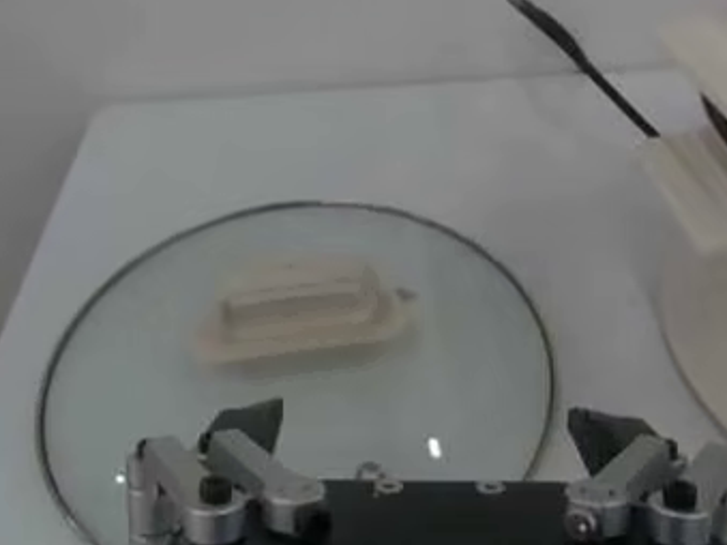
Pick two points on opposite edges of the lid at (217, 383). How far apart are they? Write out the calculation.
Physical span ≈ 27.8 cm
Edges: (37, 426), (533, 308)
Span in the image = √((533 − 37)² + (426 − 308)²) = 510 px
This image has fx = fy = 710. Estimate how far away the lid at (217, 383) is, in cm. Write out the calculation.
Depth = focal length × physical span / span in the image = 710 × 27.8 / 510 = 38.7 cm
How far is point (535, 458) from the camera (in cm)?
34.2
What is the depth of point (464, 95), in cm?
62.0
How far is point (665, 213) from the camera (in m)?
0.492
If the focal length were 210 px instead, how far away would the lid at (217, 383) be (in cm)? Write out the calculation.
Depth = focal length × physical span / span in the image = 210 × 27.8 / 510 = 11.4 cm
